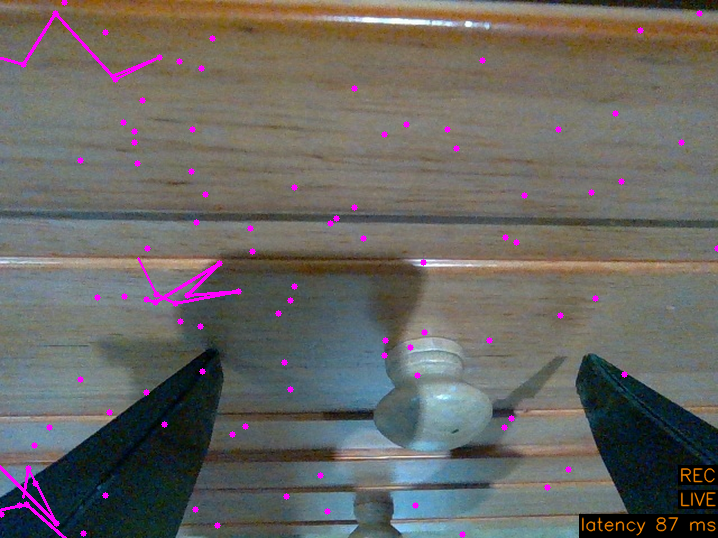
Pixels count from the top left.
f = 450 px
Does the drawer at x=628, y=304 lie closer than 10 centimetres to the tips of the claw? Yes
